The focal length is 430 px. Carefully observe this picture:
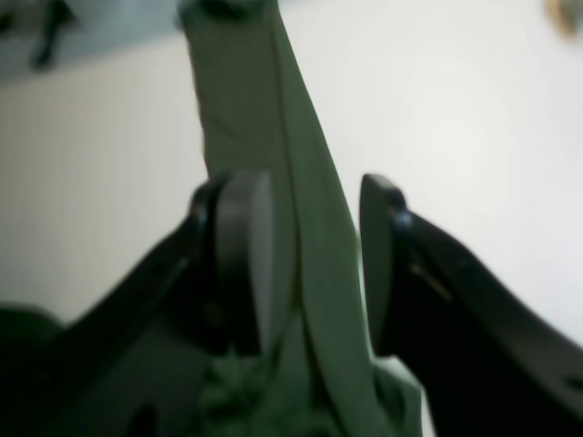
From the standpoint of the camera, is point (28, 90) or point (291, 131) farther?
point (28, 90)

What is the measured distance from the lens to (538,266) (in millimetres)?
254

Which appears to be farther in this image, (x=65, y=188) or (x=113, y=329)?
(x=65, y=188)

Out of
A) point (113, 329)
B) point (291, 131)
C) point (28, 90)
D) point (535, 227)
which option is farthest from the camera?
point (28, 90)

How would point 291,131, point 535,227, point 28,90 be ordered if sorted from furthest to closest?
point 28,90, point 291,131, point 535,227

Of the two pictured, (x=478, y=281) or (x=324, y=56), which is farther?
(x=324, y=56)

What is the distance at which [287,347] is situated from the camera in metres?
0.273

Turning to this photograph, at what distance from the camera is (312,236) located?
0.310 m

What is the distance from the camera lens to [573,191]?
268mm

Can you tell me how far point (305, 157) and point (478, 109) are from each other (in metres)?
0.137

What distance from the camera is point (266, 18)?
442mm

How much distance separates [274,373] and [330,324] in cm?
4.7

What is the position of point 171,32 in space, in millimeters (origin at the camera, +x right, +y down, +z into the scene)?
(-132, -206, 489)

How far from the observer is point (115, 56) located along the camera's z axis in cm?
49.9

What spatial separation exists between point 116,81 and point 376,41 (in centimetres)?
27.9

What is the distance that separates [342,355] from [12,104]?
1.591 feet

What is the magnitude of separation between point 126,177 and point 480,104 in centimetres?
31.0

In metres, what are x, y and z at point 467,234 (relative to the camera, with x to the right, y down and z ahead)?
(0.117, 0.010, 0.278)

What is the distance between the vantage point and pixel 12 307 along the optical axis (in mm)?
365

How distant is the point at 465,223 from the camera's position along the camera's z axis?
0.282 meters

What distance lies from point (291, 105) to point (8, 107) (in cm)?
35.5

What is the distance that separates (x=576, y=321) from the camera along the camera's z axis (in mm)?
233

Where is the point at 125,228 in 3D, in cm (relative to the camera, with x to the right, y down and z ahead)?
(-14.1, 0.9, 37.4)
